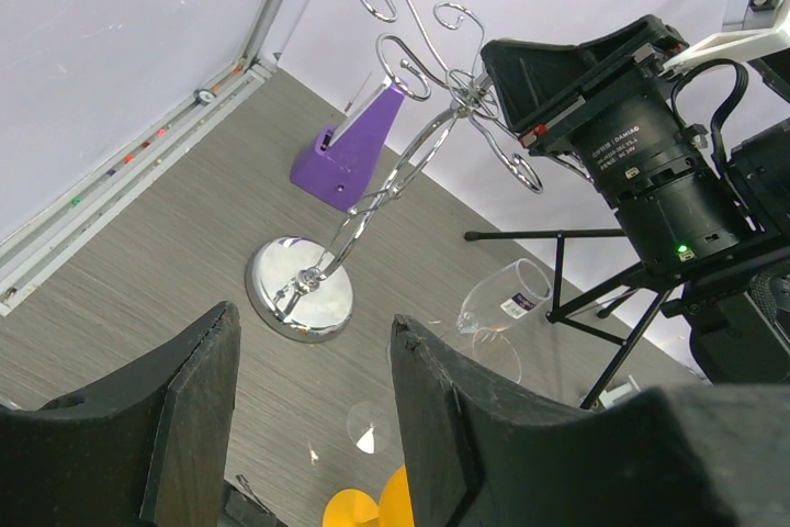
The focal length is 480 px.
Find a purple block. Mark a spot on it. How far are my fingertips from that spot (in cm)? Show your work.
Where the fingertips would meet: pixel (315, 323), depth ≈ 14.9 cm
Purple block: pixel (334, 167), depth ≈ 68.7 cm
Ahead = object depth - fingertip depth = 68.7 - 14.9 = 53.8 cm
Right of the fingertips ≈ 1.5 cm
Down from the fingertips ≈ -15.9 cm
Straight-line distance = √(ahead² + right² + down²) = √(53.8² + 1.5² + (-15.9)²) = 56.1 cm
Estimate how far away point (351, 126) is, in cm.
64.3
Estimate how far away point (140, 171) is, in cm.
60.2
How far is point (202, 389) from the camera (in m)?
0.098
